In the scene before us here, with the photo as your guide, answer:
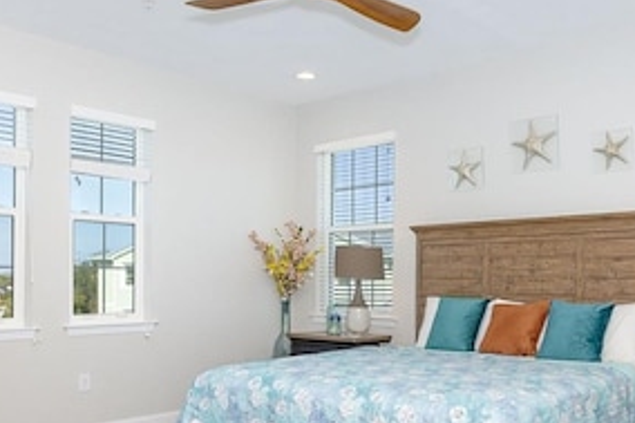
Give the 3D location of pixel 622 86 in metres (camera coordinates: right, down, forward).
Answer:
(1.95, -0.79, 4.47)

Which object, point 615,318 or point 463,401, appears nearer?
point 463,401

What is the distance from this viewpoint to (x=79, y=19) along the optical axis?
4.61 metres

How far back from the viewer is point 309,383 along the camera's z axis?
339 cm

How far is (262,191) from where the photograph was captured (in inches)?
247

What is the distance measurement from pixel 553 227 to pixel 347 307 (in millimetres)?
1780

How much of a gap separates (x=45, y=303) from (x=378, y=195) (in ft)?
8.70

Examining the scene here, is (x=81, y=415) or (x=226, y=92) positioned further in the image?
(x=226, y=92)

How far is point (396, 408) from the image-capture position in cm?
297

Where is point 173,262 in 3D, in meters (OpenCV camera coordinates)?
(-1.09, 0.41, 5.58)

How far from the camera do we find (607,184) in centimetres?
450

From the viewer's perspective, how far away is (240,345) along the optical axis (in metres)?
5.97

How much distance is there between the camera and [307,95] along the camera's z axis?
6.20 m

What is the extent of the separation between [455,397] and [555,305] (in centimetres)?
170

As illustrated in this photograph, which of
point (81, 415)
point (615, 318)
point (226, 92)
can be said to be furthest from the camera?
point (226, 92)

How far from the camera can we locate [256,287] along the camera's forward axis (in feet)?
20.2

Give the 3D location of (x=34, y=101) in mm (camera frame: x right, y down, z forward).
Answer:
(-1826, -693, 4895)

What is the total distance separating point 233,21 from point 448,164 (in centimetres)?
190

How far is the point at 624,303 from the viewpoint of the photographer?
167 inches

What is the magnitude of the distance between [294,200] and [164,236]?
1.38 metres

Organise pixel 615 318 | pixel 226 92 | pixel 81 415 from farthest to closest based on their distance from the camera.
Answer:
pixel 226 92 > pixel 81 415 > pixel 615 318

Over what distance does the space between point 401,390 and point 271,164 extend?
356 centimetres
